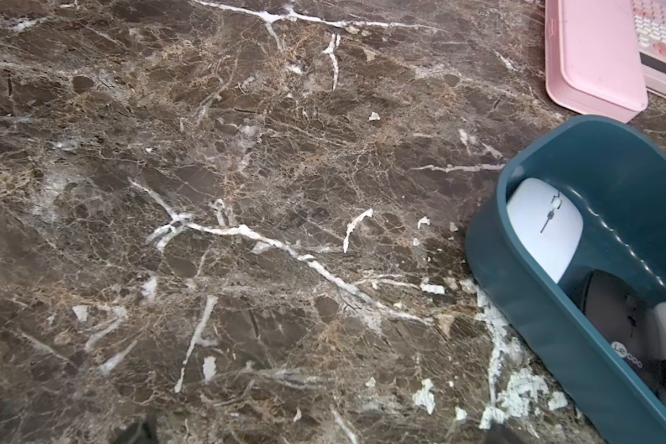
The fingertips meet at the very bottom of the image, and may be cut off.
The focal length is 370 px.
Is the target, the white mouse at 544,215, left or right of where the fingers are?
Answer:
Right, no doubt.
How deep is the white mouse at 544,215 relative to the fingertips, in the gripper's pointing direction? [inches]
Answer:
Looks like 7.3 inches.
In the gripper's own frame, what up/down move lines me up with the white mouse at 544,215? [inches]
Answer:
You'd move 1.0 inches down.
